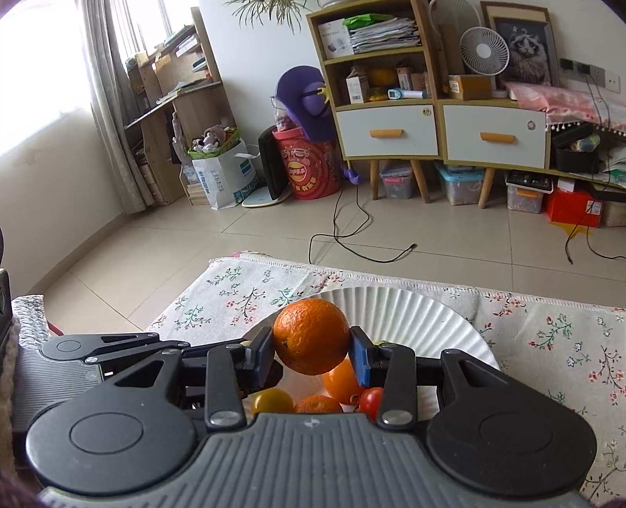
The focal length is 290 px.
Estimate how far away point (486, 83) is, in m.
0.685
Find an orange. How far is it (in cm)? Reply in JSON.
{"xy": [311, 336], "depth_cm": 11.8}
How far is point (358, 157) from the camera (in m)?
1.045
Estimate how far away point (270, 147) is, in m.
1.213
